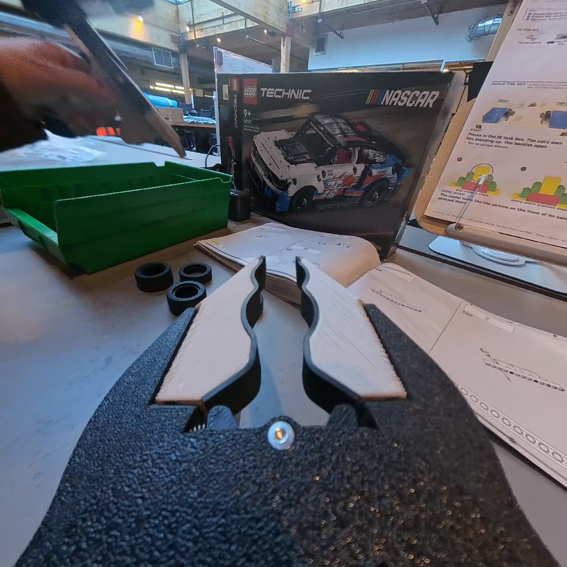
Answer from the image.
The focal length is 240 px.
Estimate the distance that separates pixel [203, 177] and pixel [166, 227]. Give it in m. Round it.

They're about 0.18 meters apart.

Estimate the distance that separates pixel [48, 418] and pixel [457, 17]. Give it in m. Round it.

They're about 7.40 meters apart.

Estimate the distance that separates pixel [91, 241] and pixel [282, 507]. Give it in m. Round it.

They're about 0.38 meters apart.

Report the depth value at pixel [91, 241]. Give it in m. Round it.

Approximately 0.31 meters.

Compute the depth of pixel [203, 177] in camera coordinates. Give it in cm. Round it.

I'd say 50 centimeters.

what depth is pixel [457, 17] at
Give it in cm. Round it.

About 441 centimeters.

